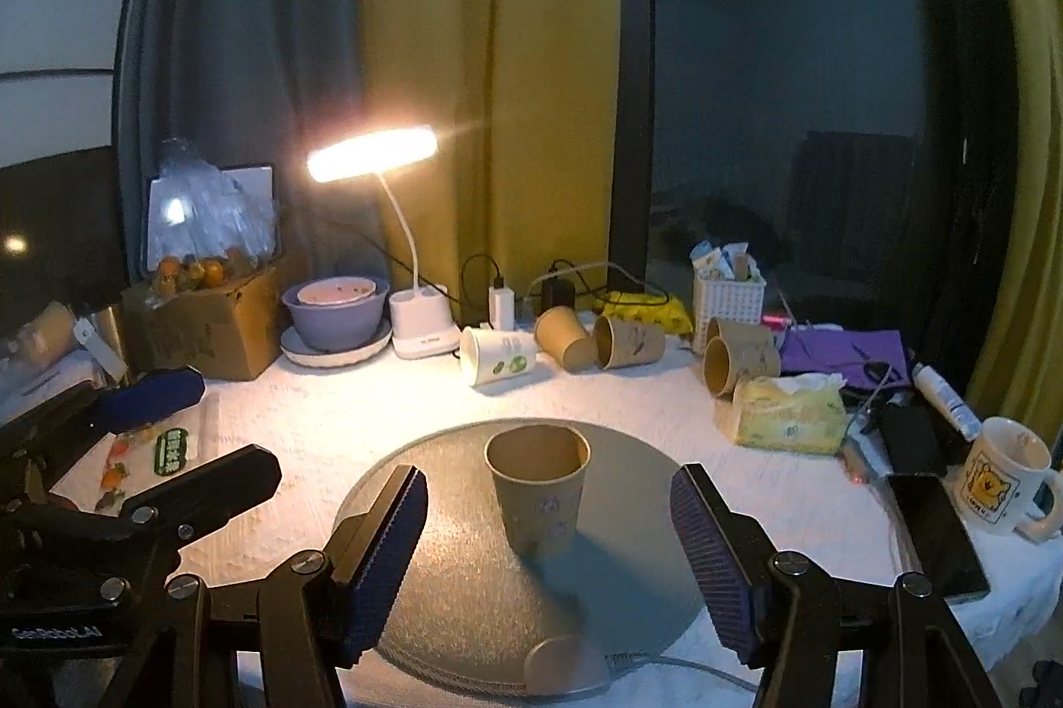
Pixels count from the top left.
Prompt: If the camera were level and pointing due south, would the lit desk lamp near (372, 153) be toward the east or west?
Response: east

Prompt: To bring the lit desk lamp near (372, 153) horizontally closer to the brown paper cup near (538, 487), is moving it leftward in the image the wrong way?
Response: yes

